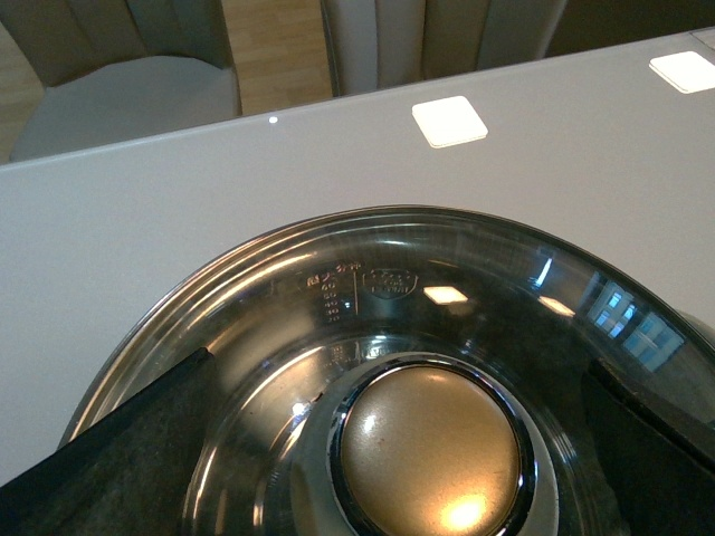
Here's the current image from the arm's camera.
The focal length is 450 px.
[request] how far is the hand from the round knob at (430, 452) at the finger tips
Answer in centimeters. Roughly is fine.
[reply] roughly 2 centimeters
